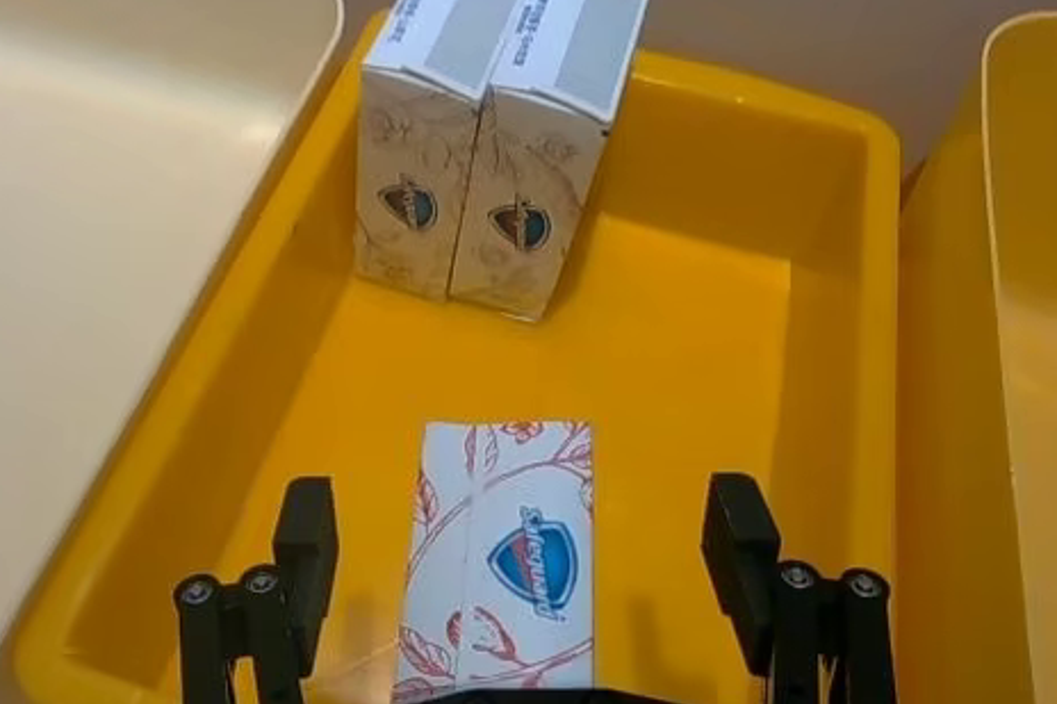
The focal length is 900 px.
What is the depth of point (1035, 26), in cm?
25.2
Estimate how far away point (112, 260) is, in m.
0.33
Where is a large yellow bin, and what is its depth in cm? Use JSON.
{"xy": [1046, 224], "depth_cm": 30.5}
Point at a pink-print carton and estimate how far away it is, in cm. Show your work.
Pixel: (500, 563)
Endpoints: (409, 563), (591, 561)
Size in the image = √((591 − 409)² + (563 − 561)²) = 182 px
Real size ≈ 3.4 cm
Distance from the camera = focal length × real size ÷ size in the image = 900 × 3.4 ÷ 182 = 16.8 cm
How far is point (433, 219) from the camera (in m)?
0.29
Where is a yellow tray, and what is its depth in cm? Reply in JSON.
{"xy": [718, 326], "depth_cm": 32.6}
